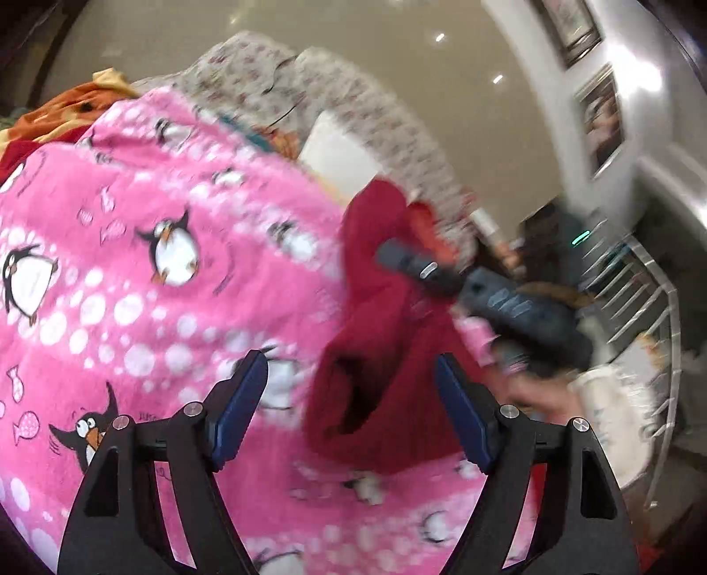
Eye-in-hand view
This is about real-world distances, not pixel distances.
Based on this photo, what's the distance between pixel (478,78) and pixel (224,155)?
approximately 127.2 centimetres

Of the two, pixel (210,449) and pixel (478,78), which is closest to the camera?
pixel (210,449)

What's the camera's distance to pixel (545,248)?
approximately 16.4 centimetres

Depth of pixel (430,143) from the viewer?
approximately 85.1 centimetres

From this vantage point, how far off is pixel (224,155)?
approximately 26.7 centimetres

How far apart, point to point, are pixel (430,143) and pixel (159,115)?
approximately 88.1 centimetres

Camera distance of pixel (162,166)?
approximately 21.5 centimetres

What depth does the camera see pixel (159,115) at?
approximately 21.2 centimetres

